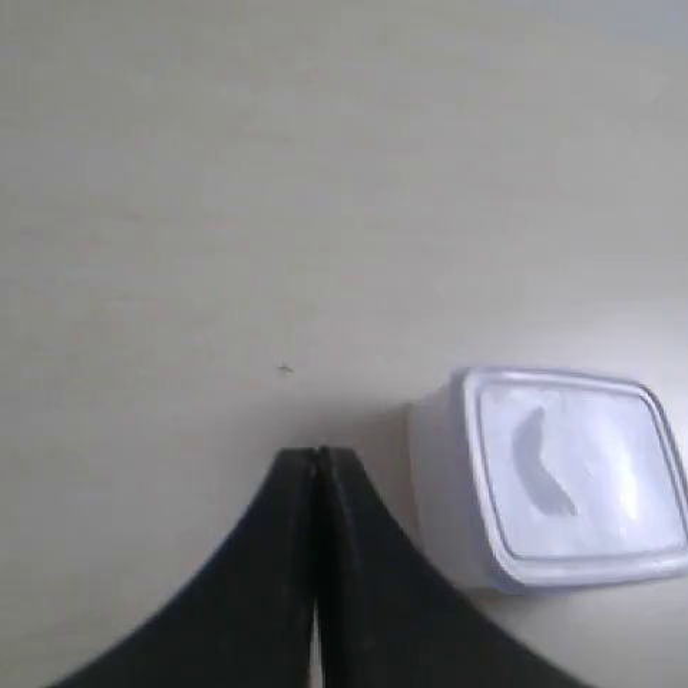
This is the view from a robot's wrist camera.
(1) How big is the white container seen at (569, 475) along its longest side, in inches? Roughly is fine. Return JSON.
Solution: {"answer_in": 7}
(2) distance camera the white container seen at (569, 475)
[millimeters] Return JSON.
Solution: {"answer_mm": 414}
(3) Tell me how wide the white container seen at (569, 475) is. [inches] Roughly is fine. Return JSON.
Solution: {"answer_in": 5}
